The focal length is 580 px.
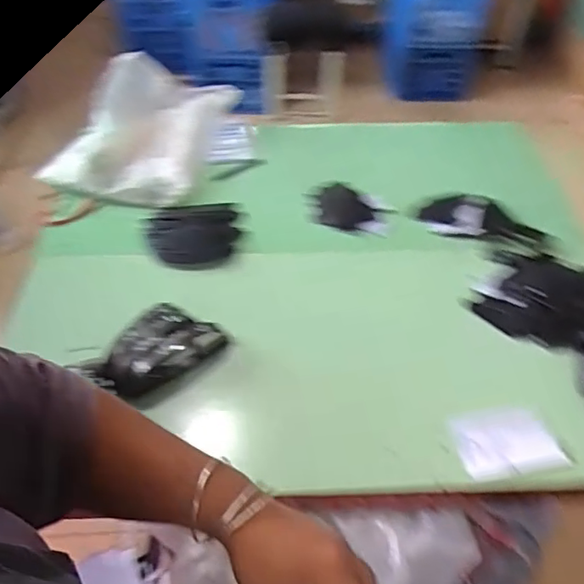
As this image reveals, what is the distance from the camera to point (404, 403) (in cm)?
117.3

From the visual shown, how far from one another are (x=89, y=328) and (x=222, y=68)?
136.0cm

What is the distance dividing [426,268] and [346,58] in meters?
1.56

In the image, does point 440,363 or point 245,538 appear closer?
point 245,538

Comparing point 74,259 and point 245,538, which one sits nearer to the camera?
point 245,538

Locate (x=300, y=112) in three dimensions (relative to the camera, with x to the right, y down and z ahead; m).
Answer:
(0.038, -0.763, 2.451)

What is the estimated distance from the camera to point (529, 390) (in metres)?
1.06

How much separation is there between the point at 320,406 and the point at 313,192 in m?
0.46

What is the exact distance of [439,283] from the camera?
1.14 meters

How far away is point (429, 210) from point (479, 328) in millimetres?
294

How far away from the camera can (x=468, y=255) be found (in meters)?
1.19

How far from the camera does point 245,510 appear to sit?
1.344ft

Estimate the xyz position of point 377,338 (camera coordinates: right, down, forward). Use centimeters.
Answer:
(17.7, 9.6, 119.4)

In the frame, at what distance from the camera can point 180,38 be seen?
2.01 metres

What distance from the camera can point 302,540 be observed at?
39.8cm

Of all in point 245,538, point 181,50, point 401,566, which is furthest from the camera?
point 181,50

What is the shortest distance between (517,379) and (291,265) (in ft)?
1.58

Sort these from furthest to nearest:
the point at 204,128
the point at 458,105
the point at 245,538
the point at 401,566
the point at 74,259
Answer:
the point at 458,105 → the point at 204,128 → the point at 74,259 → the point at 401,566 → the point at 245,538

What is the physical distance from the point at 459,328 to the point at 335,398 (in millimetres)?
289

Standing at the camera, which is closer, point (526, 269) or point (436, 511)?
point (436, 511)

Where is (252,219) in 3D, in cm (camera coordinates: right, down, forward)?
(-8.1, -14.9, 118.5)

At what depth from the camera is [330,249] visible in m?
1.18

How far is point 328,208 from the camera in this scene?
121.6cm
